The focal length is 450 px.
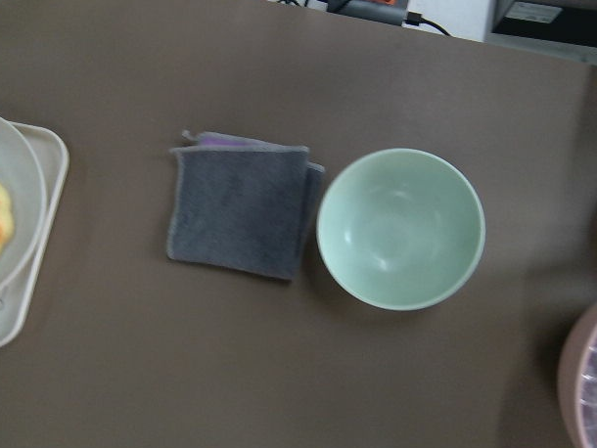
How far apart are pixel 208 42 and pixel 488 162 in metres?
0.300

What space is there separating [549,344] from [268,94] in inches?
13.80

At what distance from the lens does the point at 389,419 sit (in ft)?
1.322

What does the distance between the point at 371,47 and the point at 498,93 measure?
0.429 feet

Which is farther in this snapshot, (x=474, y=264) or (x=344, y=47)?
(x=344, y=47)

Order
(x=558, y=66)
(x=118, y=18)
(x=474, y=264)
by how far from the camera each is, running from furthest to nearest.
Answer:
(x=118, y=18)
(x=558, y=66)
(x=474, y=264)

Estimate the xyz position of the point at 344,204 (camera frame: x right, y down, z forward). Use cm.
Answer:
(4.1, -1.7, 40.0)

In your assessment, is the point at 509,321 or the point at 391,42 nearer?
the point at 509,321

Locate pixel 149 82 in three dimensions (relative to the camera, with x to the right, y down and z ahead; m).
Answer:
(-0.150, -0.143, 0.458)

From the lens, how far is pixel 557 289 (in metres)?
0.409

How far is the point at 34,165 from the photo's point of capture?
0.426m

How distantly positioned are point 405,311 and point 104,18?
423 mm

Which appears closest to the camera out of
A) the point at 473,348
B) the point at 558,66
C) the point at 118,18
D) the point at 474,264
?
the point at 474,264

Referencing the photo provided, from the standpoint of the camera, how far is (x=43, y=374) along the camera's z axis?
0.428 metres

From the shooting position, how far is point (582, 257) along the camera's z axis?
41.1cm

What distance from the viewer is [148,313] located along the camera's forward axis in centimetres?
42.9

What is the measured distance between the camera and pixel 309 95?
446mm

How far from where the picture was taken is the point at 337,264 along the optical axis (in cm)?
38.5

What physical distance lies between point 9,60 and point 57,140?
0.371ft

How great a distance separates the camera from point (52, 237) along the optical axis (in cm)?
44.2

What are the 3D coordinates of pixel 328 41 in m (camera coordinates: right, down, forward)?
(0.030, -0.182, 0.451)

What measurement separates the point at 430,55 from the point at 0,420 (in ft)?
1.772

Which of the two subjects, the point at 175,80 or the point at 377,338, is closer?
the point at 377,338
